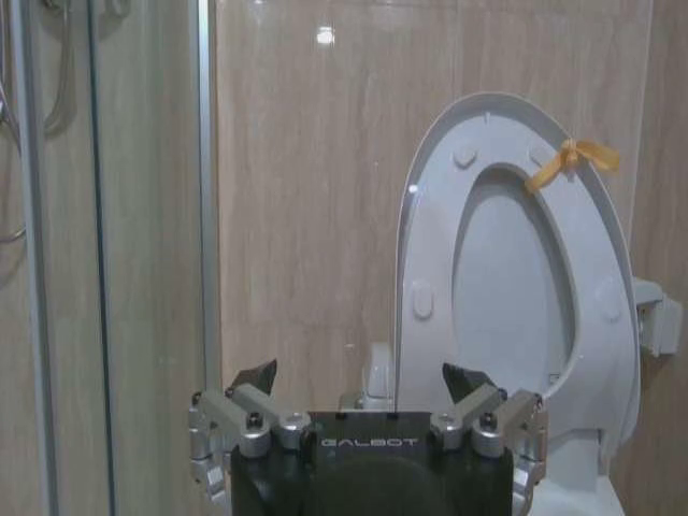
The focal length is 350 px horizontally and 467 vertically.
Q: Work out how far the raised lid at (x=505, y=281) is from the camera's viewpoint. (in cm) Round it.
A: around 59 centimetres
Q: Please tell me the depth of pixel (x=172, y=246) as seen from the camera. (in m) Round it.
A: around 0.76 metres
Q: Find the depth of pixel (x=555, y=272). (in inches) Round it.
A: around 23 inches
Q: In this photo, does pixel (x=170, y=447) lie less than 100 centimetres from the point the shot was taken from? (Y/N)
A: Y
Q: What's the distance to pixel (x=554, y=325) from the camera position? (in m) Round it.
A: around 0.59 metres
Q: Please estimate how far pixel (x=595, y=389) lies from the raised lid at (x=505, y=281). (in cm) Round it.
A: around 18 centimetres
